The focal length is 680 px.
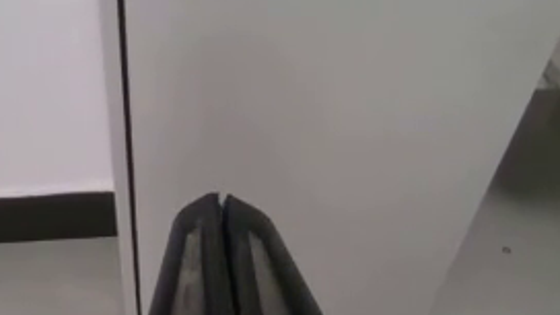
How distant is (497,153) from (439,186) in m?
0.04

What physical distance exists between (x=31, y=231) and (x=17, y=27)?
0.752 feet

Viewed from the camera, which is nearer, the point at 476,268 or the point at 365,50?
the point at 365,50

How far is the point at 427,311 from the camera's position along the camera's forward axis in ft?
1.75

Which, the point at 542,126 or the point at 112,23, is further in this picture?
the point at 542,126

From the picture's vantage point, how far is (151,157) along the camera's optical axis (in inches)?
14.50

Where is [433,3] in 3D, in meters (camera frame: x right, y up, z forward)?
(0.072, 0.073, 0.351)

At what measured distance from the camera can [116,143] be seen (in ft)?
1.15

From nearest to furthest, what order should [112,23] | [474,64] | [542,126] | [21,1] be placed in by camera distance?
[112,23], [474,64], [21,1], [542,126]

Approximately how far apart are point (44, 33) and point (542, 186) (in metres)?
0.49

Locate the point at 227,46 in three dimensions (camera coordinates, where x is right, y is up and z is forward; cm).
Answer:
(-2.7, 5.4, 33.6)

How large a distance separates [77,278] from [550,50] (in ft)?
1.59

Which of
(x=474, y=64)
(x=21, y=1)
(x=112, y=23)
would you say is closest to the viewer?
(x=112, y=23)

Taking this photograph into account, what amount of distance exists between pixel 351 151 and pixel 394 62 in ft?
0.19

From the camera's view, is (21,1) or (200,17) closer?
(200,17)

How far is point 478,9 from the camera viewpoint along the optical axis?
0.36 m

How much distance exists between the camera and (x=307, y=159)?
0.40 meters

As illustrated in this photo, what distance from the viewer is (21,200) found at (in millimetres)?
663

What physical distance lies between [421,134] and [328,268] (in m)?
0.12

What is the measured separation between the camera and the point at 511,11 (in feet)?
1.20

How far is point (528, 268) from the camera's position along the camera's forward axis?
0.61 m

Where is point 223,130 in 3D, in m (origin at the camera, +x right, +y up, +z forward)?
(-0.032, 0.014, 0.369)

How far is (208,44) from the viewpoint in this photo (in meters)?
0.33
